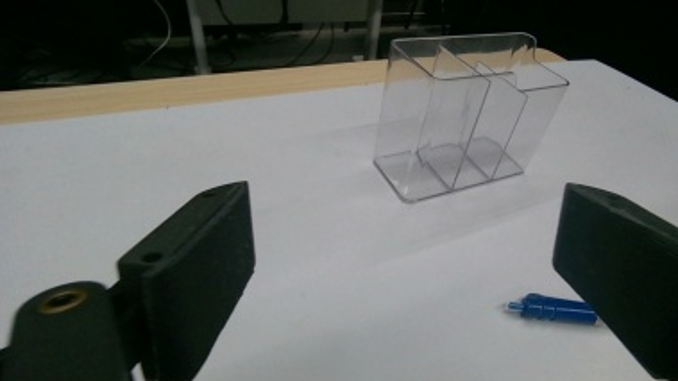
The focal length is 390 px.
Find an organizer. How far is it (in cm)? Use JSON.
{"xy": [473, 97], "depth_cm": 24.9}
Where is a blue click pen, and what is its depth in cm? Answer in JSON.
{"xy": [539, 306], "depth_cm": 23.1}
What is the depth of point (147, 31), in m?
1.66
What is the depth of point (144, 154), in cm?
29.6
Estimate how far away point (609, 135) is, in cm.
41.9
